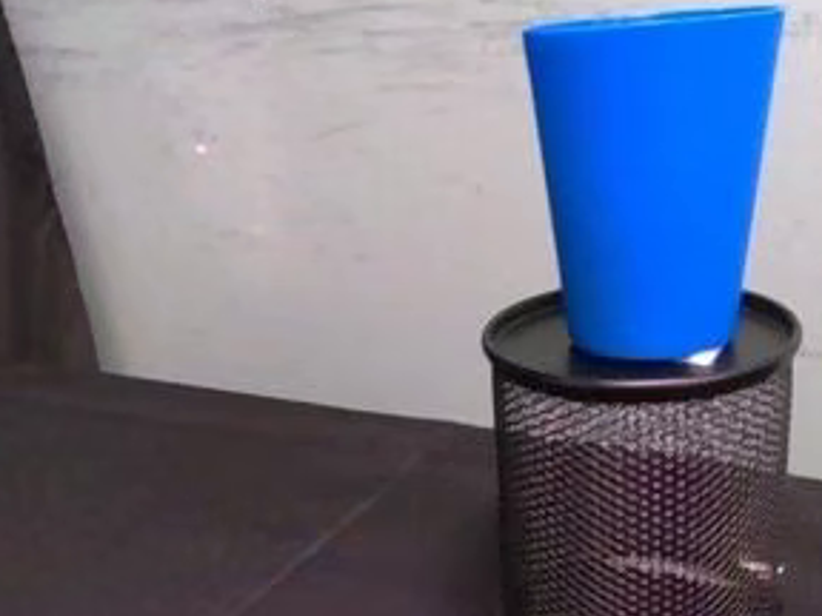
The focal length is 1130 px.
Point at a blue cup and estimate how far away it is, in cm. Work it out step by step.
Pixel: (652, 104)
Opposite edges: (652, 16), (681, 357)
Apparent size = √((681 − 652)² + (357 − 16)²) = 342 px
True size ≈ 8.3 cm
Distance = focal length × true size / apparent size = 1130 × 8.3 / 342 = 27.4 cm
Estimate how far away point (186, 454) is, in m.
0.504
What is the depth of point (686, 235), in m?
0.270
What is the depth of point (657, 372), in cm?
27.6
